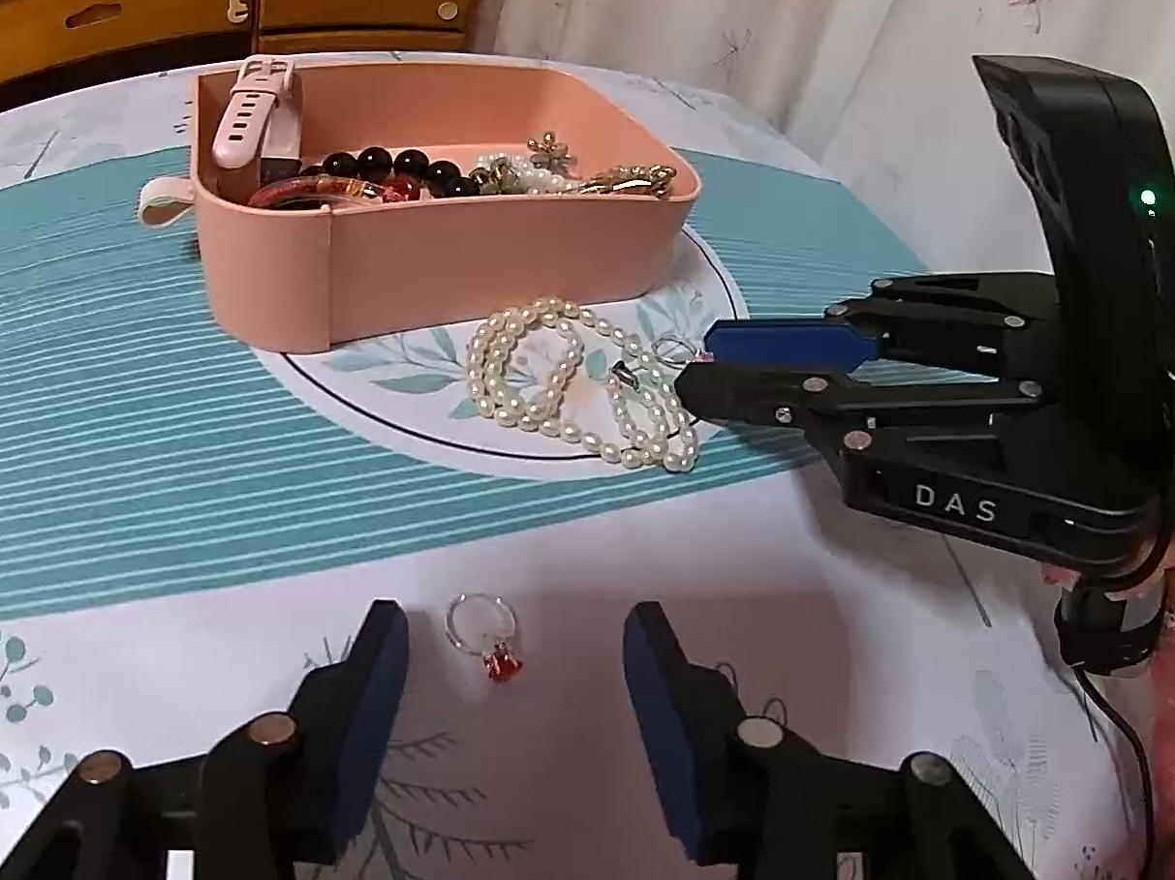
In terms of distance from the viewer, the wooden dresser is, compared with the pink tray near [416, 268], farther.
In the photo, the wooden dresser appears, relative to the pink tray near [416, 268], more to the left.
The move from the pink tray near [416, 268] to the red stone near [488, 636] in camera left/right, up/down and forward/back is 2.2 cm to the right, 9.6 cm down and 2.9 cm back.
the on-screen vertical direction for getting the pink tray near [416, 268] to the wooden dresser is up
